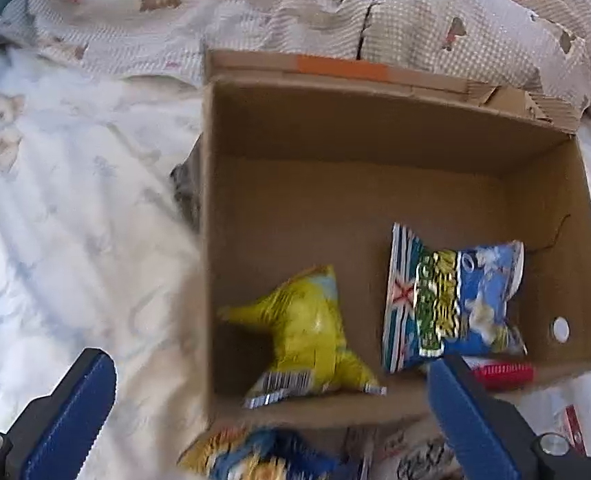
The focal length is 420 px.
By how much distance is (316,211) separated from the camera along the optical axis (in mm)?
320

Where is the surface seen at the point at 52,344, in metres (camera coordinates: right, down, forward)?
(-0.171, 0.074, 0.259)

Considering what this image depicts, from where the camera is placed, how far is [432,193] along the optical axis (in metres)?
0.35

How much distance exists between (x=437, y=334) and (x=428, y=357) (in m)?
0.02

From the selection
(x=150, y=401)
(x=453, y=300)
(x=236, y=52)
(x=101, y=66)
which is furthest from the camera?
(x=101, y=66)

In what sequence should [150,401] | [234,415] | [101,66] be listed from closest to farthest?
1. [234,415]
2. [150,401]
3. [101,66]

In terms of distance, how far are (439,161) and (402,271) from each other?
10.3cm

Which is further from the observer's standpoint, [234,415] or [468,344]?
[468,344]

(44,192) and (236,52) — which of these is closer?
(44,192)

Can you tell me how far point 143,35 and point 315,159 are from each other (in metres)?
0.35

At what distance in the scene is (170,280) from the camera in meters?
0.31

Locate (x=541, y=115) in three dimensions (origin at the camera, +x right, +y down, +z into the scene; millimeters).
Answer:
(218, -109, 317)

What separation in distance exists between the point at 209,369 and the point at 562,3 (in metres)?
0.73

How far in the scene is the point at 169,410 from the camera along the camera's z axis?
25.1 centimetres

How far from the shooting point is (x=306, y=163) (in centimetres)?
32.7

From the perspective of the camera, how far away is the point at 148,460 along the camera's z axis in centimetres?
22.8

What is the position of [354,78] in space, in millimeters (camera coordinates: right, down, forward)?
(61, -163, 405)

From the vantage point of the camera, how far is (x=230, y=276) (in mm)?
297

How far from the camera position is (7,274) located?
284 millimetres

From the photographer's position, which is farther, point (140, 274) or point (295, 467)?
point (140, 274)

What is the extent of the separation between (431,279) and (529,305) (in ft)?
0.40

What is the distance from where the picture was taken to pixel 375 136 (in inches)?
11.51

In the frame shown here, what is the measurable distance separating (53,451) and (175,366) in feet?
0.68
